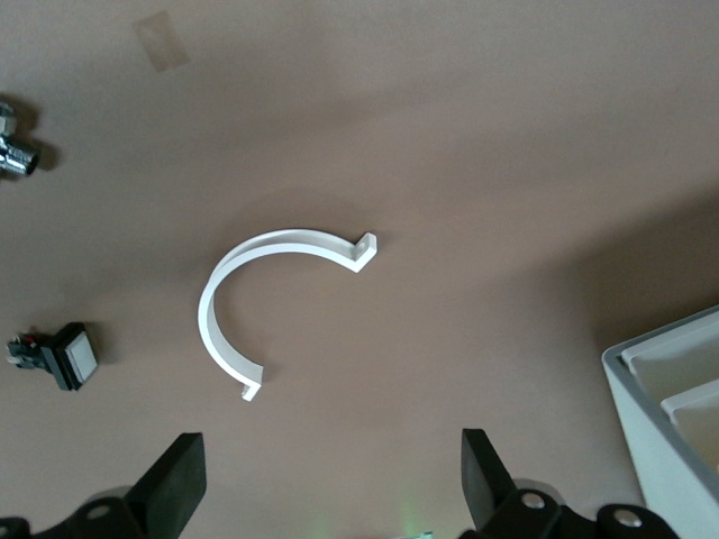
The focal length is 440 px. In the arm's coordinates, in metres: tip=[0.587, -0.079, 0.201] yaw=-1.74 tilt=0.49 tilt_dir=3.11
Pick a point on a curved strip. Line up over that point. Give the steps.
Curved strip: at (310, 241)
Where the gripper would land: (327, 208)
Gap right in the image ≈ -0.016 m
Gap up in the image ≈ -0.022 m
Image right, in the arm's axes = (cos(yaw), sin(yaw)) = (cos(-1.74), sin(-1.74)) = (-0.168, -0.986)
Image up, in the arm's axes = (-sin(yaw), cos(yaw)) = (0.986, -0.168)
Move = gap right * image right + gap up * image up = -0.016 * (-0.168, -0.986) + (-0.022) * (0.986, -0.168) = (-0.019, 0.019) m
New position = tip + move = (0.587, -0.079) + (-0.019, 0.019) = (0.568, -0.060) m
Distance to move = sqrt((-0.019)^2 + 0.019^2) = 0.027 m
Lined up before the move (within 0.02 m)? 0.027 >= 0.02, so no
